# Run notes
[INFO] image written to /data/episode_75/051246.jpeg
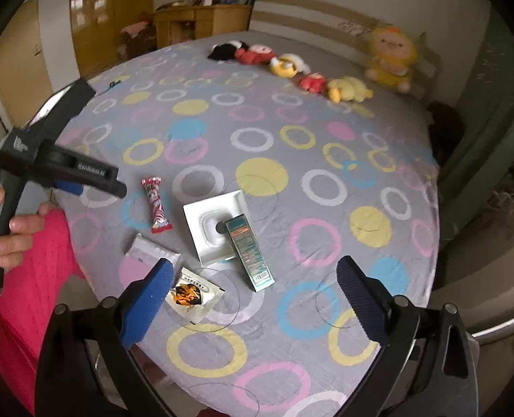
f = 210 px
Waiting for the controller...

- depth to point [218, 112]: 56.1 cm
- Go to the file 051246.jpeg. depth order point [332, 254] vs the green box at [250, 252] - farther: point [332, 254]
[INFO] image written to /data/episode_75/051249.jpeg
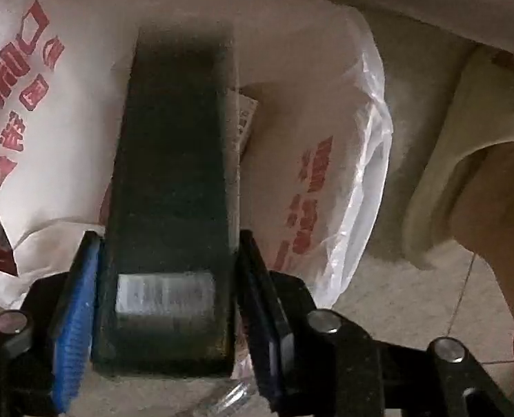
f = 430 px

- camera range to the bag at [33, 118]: 26.4 cm
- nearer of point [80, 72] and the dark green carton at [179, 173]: the dark green carton at [179, 173]
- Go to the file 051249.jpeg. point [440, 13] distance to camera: 19.8 cm
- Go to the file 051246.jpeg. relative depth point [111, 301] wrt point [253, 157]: -40.7 cm
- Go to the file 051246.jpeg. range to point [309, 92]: 72.9 cm
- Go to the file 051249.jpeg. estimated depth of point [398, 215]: 44.7 cm
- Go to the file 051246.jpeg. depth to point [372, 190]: 45.9 cm
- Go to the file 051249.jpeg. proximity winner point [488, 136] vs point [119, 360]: point [119, 360]
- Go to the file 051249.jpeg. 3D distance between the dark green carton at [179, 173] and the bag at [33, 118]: 20.7 cm
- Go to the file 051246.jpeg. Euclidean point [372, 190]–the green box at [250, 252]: 35.8 cm
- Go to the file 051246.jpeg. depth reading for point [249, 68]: 82.2 cm
